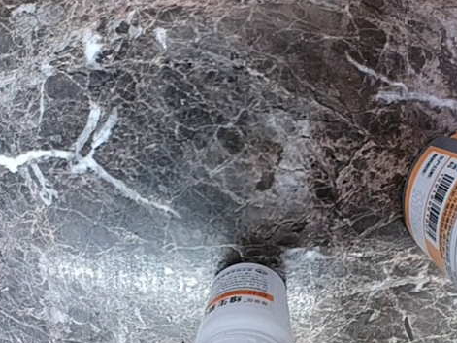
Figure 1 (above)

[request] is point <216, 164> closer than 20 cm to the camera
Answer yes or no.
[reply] Yes.
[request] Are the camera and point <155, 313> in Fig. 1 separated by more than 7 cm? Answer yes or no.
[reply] Yes.
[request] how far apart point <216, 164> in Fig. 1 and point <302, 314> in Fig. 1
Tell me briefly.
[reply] Best guess: 7.4 cm.
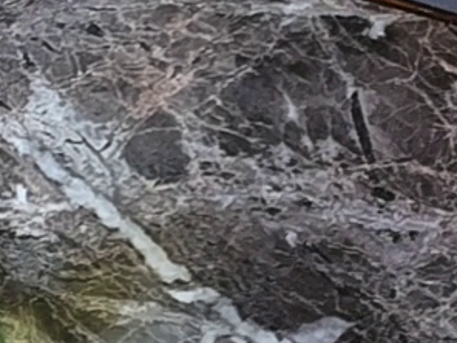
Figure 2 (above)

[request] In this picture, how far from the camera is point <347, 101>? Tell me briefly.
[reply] 12.1 cm, roughly.
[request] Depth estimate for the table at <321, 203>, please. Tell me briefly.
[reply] 12.2 cm from the camera.
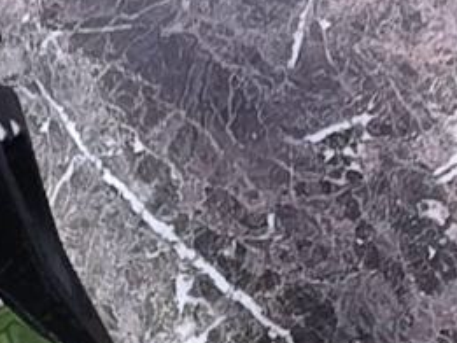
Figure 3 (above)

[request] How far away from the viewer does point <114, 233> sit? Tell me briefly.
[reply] Approximately 31.6 cm.
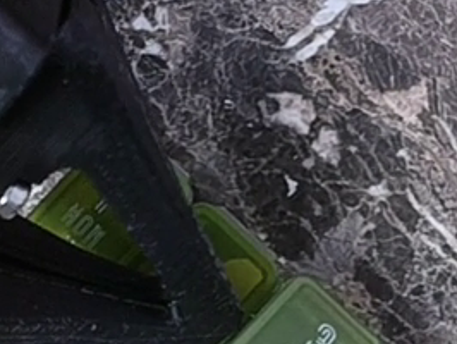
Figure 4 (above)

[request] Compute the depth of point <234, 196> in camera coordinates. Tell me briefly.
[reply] Maybe 16.7 cm.
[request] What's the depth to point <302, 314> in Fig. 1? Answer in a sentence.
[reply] I'd say 13.3 cm.
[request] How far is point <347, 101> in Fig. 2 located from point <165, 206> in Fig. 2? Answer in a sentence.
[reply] That's roughly 5.0 cm.
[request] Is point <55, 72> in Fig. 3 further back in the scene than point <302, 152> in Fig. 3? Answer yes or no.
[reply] Yes.
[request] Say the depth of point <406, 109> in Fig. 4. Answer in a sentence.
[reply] Point <406, 109> in Fig. 4 sits about 17.1 cm away.
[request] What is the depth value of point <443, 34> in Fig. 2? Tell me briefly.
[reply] Roughly 11.8 cm.
